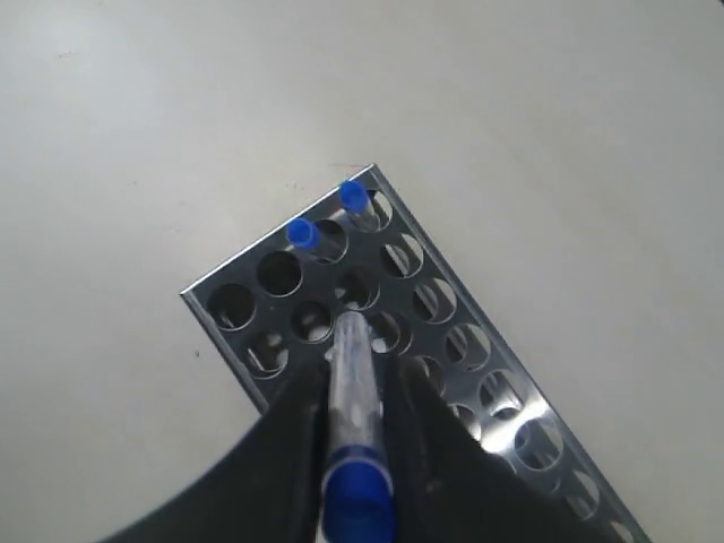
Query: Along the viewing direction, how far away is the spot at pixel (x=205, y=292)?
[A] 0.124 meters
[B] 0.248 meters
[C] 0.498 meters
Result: [B]
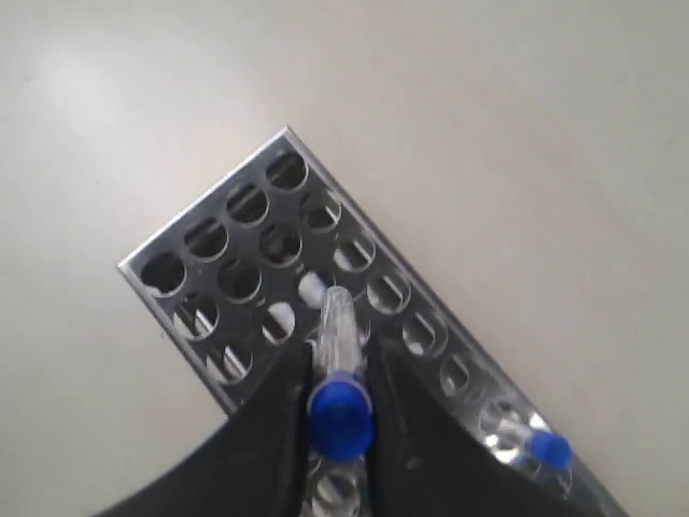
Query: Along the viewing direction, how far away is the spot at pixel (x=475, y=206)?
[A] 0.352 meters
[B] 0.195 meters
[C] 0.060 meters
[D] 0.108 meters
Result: [A]
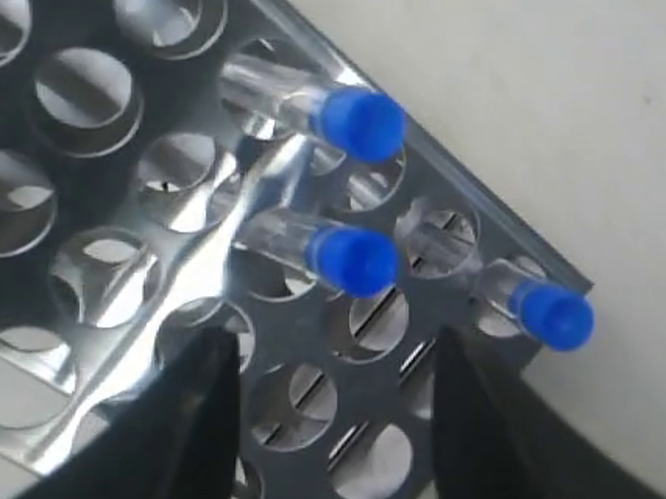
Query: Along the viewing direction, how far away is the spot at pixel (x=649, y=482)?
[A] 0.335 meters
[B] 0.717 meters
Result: [A]
